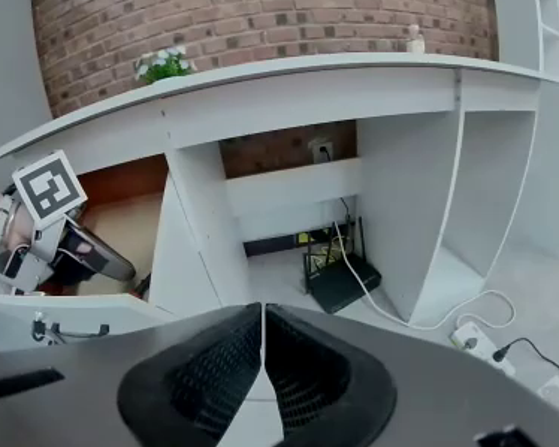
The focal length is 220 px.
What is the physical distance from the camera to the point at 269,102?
11.55 inches

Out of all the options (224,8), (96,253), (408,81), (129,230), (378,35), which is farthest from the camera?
(378,35)

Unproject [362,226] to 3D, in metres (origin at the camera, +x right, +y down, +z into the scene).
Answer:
(0.331, 0.015, 0.885)

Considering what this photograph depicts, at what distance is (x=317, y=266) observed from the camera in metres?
0.933

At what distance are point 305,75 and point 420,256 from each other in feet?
1.773

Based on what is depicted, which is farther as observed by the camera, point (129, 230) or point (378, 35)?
point (378, 35)

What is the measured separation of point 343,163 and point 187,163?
59.1 cm

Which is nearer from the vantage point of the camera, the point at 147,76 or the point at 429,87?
the point at 429,87

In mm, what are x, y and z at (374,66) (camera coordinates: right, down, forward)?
(143, -226, 273)

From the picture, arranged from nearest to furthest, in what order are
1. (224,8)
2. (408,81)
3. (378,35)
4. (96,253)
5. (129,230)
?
(96,253) < (408,81) < (129,230) < (224,8) < (378,35)

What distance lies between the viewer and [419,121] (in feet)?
1.435

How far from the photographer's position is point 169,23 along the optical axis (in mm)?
564

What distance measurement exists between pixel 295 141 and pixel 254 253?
1.794 ft

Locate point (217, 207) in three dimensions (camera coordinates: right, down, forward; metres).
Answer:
(-0.160, -0.041, 0.571)

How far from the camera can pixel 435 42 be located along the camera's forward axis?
71.5 cm

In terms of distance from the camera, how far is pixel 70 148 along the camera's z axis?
26.7cm

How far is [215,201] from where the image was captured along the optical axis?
1.878ft

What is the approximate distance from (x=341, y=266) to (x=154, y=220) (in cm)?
71.7

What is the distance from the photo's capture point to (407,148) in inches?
20.10

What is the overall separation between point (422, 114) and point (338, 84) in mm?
266

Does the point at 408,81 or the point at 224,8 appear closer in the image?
the point at 408,81

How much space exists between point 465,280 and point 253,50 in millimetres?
1171

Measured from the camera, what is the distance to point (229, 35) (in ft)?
2.058
